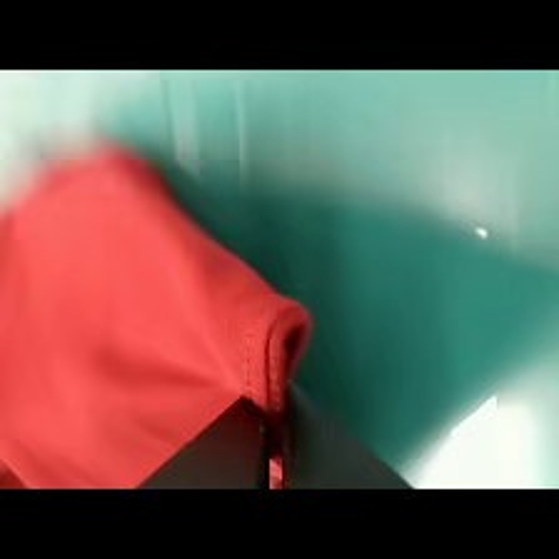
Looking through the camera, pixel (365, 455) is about 4.6 in away.
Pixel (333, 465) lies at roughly 4.4 in from the camera.
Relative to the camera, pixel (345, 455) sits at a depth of 4.5 in.
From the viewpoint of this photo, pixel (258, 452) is 4.7 in away.
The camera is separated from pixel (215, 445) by 4.8 in.
